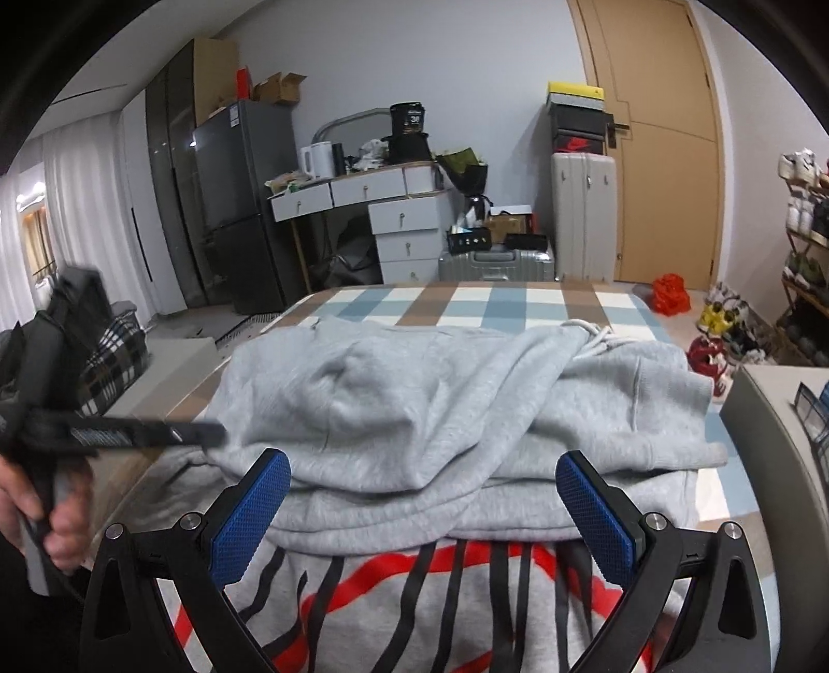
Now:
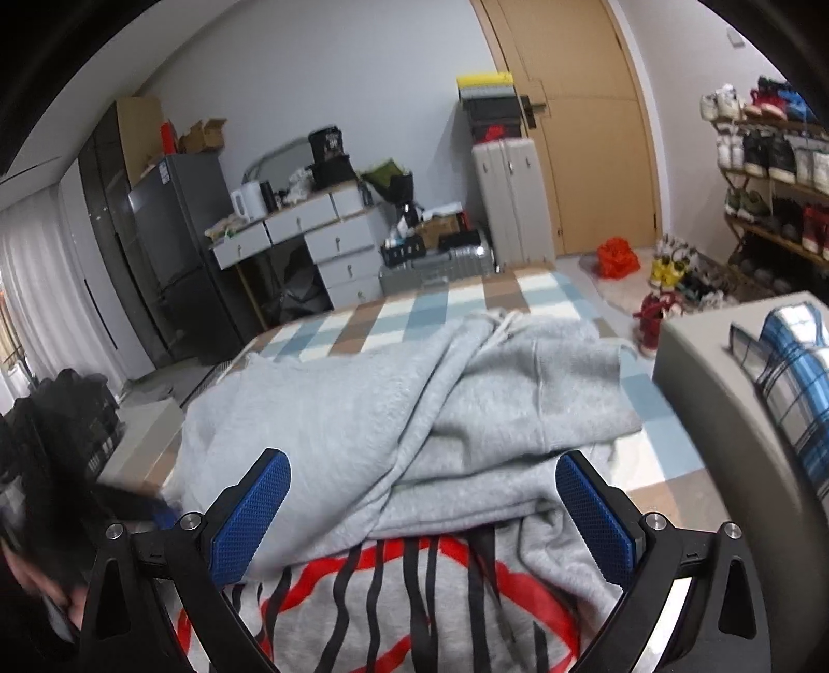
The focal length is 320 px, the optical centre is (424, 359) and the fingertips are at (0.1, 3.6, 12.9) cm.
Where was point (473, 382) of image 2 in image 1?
[571, 386]
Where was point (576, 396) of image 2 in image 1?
[668, 420]
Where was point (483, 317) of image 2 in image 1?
[576, 322]
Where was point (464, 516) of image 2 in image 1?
[568, 526]
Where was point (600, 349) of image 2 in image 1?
[696, 379]
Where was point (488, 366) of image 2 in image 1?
[587, 373]
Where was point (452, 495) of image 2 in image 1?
[547, 501]
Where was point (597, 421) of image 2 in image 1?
[692, 448]
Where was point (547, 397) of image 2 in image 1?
[642, 416]
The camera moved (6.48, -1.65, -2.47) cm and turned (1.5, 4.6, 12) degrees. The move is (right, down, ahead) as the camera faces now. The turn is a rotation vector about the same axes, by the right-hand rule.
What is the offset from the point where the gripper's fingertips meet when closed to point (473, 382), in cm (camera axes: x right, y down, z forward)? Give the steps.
Match in image 1: (571, 386)
Lens distortion: too large to triangulate
Estimated depth ≈ 30.0 cm
Right of the camera = (x - centre x) × depth / focal length = (473 - 424) × 30.0 / 320 = 4.6 cm
Down from the camera = (y - centre y) × depth / focal length = (382 - 359) × 30.0 / 320 = 2.2 cm
From the fingertips = (right, down, depth) - fingertips = (4.6, 2.2, 30.0) - (0.1, 3.6, 12.9) = (4.5, -1.4, 17.1) cm
If I closed now, would that point be between the fingertips? no
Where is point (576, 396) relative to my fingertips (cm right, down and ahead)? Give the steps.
Match in image 1: (668, 420)
Lens distortion: too large to triangulate
Estimated depth ≈ 24.7 cm
Right of the camera ≈ 12.8 cm
Down from the camera ≈ 3.1 cm
From the fingertips = (right, down, depth) - fingertips = (12.8, 3.1, 24.7) - (0.1, 3.6, 12.9) = (12.7, -0.5, 11.8) cm
If I closed now, would that point be between the fingertips? no
